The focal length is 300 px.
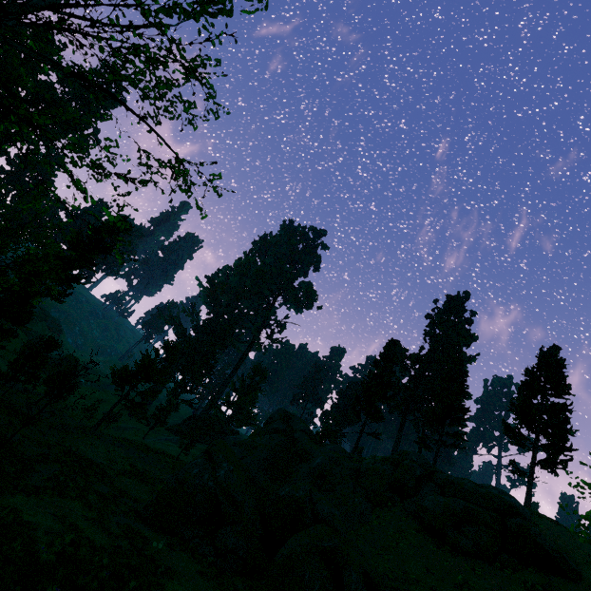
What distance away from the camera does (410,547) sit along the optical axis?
19.1 m

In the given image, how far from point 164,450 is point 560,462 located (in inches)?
1463

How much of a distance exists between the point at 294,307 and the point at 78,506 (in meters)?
63.1

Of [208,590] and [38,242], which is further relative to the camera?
[38,242]

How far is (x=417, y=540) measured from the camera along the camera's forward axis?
19549 mm

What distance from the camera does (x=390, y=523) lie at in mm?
21430

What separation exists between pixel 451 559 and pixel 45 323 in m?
90.7

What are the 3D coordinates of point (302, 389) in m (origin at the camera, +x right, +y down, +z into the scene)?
(1.72, 23.97, 77.68)

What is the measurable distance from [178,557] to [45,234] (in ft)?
82.5

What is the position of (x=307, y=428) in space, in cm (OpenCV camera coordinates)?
(128, 1489, 3383)

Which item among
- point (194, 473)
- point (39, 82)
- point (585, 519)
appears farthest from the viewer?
point (39, 82)

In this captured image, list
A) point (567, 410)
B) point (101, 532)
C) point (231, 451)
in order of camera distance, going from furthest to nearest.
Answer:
point (567, 410) → point (231, 451) → point (101, 532)

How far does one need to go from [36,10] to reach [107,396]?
216 feet

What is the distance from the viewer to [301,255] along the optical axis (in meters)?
76.9

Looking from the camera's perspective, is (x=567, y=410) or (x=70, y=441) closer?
(x=70, y=441)

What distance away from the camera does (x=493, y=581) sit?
53.6 ft

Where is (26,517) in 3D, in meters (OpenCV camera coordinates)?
(-8.92, 7.34, 9.96)

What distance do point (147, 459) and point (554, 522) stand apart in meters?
32.7

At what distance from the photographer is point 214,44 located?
1037 cm

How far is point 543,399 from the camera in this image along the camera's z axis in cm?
2859

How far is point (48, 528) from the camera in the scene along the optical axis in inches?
391

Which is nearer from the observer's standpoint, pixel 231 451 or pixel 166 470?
pixel 231 451

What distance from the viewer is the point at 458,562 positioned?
57.5 feet
